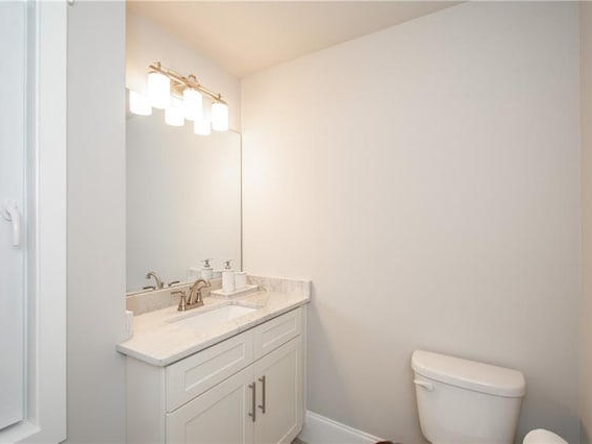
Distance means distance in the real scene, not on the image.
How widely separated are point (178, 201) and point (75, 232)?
0.77 meters

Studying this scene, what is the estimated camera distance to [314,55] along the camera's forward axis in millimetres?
1869

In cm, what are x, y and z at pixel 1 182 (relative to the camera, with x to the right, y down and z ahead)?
(-90, -12, 92)

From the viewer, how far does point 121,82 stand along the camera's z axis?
3.79 feet

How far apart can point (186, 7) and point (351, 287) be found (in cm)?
171

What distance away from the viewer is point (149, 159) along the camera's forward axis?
161 centimetres

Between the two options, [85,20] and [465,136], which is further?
[465,136]

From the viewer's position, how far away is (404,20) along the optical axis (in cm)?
160

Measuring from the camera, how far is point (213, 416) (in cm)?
122

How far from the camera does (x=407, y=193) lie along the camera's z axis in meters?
1.60

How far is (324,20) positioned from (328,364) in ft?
6.40

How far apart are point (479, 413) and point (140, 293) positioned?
1639 mm

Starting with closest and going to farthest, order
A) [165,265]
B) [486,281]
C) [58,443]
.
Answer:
[58,443] < [486,281] < [165,265]

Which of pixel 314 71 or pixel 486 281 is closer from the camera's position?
pixel 486 281

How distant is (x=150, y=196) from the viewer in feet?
5.28

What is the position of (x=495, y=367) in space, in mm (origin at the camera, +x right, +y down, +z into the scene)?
(899, 655, 1361)

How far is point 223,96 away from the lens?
6.70 ft

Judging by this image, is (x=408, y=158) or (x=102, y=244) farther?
(x=408, y=158)

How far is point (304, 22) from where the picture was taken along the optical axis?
1.60 m

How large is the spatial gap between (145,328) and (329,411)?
48.0 inches

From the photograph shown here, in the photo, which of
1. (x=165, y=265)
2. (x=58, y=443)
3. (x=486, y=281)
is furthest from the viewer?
(x=165, y=265)

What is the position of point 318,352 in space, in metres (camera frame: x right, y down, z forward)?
(0.14, 0.82, 1.88)

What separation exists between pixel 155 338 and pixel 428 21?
1.97 m
